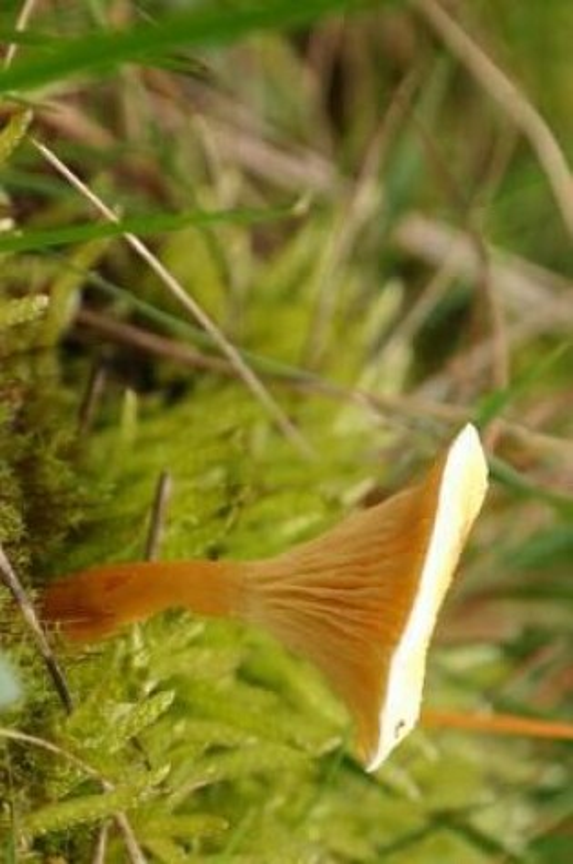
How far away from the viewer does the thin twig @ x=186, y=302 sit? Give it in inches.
10.0in
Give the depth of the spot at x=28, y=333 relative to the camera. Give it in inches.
10.1in
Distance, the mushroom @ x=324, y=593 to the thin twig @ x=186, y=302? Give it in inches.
1.9in
